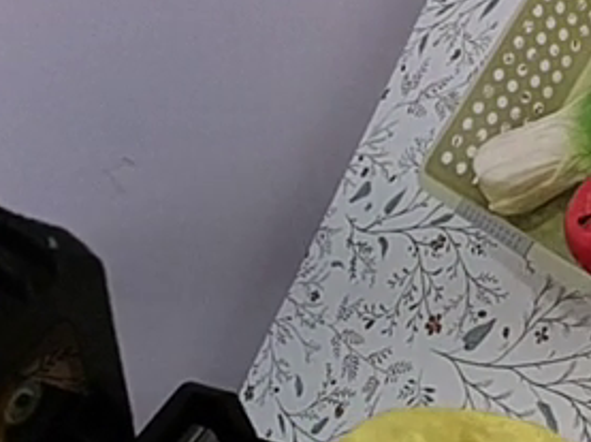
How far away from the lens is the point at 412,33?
800 millimetres

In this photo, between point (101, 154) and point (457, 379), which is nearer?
point (457, 379)

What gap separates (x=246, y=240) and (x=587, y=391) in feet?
1.489

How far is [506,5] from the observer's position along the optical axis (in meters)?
0.676

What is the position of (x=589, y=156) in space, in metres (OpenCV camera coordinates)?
(0.186, -0.041, 0.434)

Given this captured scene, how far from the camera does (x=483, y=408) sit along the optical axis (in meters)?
0.492

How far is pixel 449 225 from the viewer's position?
1.979ft

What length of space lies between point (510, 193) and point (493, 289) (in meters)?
0.078

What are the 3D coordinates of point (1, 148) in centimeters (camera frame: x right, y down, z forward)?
(-28.4, -7.2, 66.4)

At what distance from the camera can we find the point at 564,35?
1.735ft

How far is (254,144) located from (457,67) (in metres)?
0.235

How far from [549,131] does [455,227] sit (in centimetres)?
15.3

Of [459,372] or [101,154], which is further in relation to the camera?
[101,154]

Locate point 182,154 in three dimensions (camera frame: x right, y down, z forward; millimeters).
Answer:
(-118, -69, 756)

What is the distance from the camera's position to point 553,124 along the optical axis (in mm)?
460

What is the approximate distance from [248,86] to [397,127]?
6.68 inches

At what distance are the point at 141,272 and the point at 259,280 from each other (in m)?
0.136

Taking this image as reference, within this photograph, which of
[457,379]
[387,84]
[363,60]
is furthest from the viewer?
[363,60]

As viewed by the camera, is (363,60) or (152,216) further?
(363,60)

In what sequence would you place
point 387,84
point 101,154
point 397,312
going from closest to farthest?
point 397,312, point 101,154, point 387,84

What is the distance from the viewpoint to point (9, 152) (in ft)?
2.194

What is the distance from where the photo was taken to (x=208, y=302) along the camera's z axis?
30.88 inches

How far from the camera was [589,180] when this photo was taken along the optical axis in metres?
0.411
